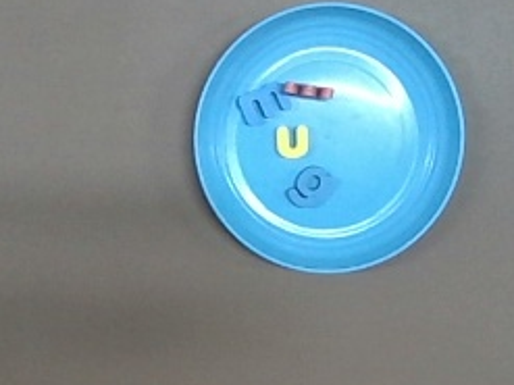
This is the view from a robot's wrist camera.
width (the blue plate) ... 7.7 inches
the blue plate range from camera ... 23.8 inches
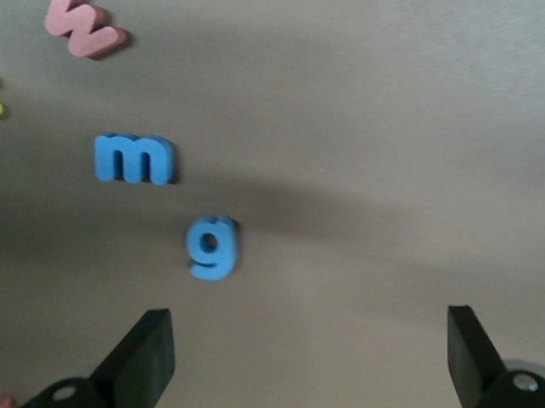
width (the small blue letter at pixel (214, 261)) ... 1.0 inches
the small blue letter at pixel (214, 261) range from camera ... 9.7 inches
